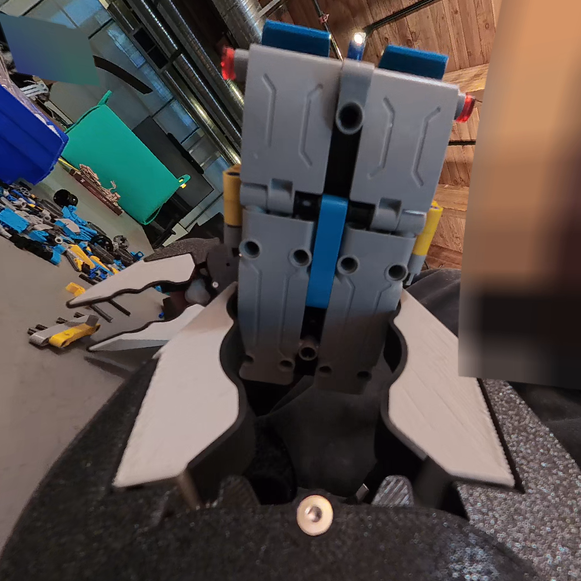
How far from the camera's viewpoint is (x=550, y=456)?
0.057m

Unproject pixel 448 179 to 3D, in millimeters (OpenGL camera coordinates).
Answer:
(1918, 1301, -3695)

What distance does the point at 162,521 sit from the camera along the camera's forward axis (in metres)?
0.054

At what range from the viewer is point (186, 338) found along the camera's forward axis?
0.099 metres

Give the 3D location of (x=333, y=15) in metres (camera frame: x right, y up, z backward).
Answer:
(0.464, 2.775, -3.396)

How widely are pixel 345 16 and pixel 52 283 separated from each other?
4065mm

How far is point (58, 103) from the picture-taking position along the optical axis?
16.897 ft

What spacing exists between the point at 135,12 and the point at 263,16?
136.20 inches

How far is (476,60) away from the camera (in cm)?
260.1

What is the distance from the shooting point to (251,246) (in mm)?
109

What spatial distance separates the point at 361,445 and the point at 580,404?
194 millimetres

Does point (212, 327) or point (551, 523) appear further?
point (212, 327)

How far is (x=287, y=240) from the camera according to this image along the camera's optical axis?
102mm

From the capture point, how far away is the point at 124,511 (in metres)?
0.055

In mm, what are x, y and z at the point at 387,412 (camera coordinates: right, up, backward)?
(23, -29, -70)

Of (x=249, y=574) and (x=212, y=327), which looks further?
(x=212, y=327)

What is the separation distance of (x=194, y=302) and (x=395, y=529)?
0.992ft

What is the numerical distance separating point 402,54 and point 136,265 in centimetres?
25.8

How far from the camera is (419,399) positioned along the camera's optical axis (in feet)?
0.238

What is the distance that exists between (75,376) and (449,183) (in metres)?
4.313
